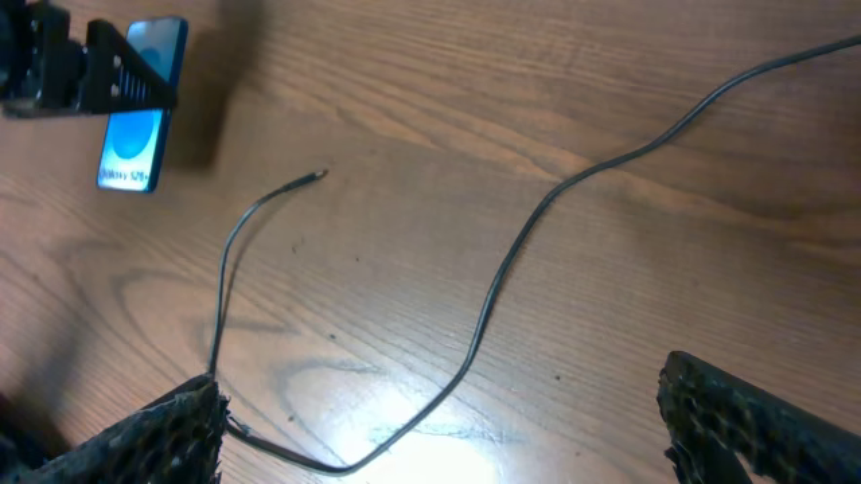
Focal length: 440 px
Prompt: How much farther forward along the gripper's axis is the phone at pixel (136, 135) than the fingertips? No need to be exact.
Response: 30 cm.

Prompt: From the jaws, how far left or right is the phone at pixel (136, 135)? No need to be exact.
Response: Left 25 cm.

